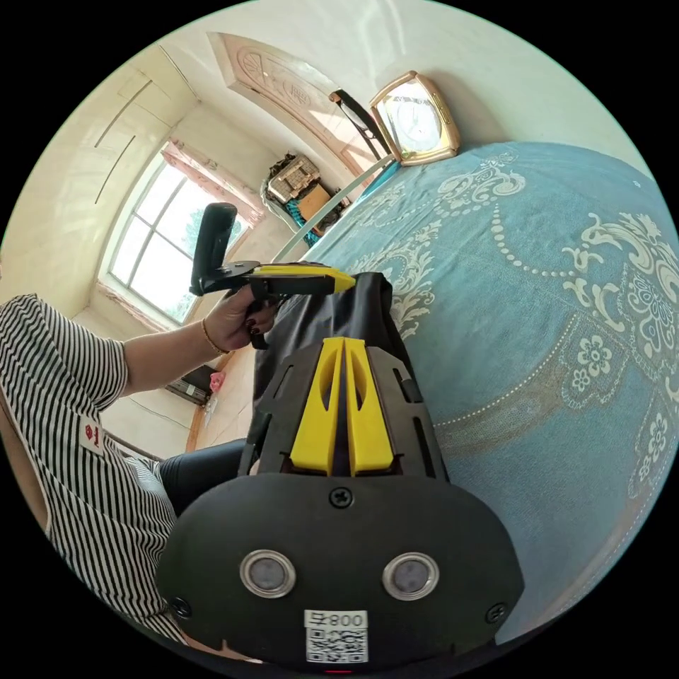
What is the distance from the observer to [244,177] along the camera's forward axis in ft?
7.481

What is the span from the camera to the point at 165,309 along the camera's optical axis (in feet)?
10.496

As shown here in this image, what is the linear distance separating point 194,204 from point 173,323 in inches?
95.59

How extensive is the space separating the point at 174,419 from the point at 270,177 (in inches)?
179.71

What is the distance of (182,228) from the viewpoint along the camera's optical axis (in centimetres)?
256.9

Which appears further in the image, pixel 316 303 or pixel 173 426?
pixel 173 426

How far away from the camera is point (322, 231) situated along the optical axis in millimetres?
2483

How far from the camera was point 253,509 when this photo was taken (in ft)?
0.128

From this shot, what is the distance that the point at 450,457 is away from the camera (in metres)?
0.163

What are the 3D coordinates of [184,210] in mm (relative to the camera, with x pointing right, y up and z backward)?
(-2849, 2420, -2394)

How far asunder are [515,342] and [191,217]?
14.438ft

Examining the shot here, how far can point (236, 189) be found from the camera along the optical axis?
2341 millimetres

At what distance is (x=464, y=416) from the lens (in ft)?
0.579

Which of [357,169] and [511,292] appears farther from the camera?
[357,169]

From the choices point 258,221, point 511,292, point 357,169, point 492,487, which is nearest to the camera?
point 492,487

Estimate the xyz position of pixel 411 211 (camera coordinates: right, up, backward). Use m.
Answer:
(0.207, 0.396, -0.494)

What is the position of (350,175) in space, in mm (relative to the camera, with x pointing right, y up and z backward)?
(96, 1936, -1791)

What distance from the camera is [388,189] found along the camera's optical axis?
750 mm

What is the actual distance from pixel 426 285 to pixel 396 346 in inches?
5.36

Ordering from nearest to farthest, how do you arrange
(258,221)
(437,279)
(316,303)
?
(437,279) < (316,303) < (258,221)

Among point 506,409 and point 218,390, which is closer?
point 506,409

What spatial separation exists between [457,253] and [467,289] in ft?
0.309

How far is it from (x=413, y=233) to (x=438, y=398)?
1.318 feet
